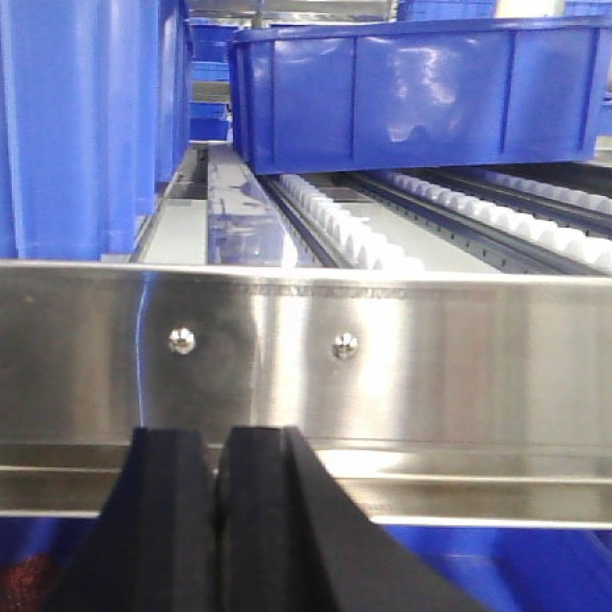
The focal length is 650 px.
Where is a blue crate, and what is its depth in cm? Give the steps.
Pixel: (438, 92)
Edge pixels: (233, 102), (605, 86)
Apparent span = √((605 − 233)² + (102 − 86)²) = 372 px
Real span ≈ 45.2 cm
Distance = focal length × real span ÷ apparent span = 650 × 45.2 ÷ 372 = 79.0 cm
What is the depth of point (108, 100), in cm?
27.5
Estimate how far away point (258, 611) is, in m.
0.073
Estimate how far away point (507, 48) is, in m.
0.764
